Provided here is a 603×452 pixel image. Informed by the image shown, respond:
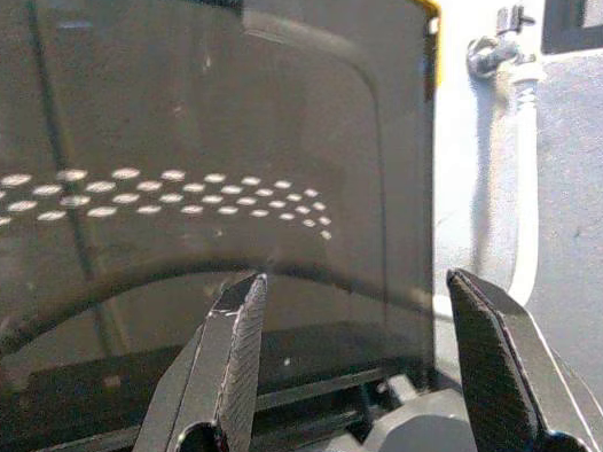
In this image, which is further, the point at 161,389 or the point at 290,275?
the point at 290,275

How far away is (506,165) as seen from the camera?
60.7 centimetres

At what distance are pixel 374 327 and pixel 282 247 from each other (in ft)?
0.329

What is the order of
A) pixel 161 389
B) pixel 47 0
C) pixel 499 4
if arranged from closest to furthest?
pixel 161 389
pixel 47 0
pixel 499 4

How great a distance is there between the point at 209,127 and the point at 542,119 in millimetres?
541

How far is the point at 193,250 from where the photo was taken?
0.271 meters

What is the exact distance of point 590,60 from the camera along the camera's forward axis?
580 mm

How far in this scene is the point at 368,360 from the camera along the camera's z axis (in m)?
0.344

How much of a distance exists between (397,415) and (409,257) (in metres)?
0.112

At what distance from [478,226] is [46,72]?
53.2cm

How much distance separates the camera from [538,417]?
2.69 inches

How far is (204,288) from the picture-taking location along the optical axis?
11.00 inches

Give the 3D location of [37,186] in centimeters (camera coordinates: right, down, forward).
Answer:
(-13.0, -1.9, 22.8)

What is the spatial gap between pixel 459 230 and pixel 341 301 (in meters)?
0.335

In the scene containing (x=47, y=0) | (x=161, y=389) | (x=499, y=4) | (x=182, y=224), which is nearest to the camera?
(x=161, y=389)

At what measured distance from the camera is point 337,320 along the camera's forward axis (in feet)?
1.069

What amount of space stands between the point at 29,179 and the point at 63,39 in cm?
6.9

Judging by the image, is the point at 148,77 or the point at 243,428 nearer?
the point at 243,428

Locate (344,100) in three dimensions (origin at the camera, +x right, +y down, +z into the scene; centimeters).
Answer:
(2.7, -7.8, 29.2)

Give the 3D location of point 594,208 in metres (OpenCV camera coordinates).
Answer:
(0.368, -0.022, 0.587)

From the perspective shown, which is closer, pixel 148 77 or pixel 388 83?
pixel 148 77

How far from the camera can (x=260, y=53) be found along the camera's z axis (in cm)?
26.2

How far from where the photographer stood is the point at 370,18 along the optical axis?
0.291m
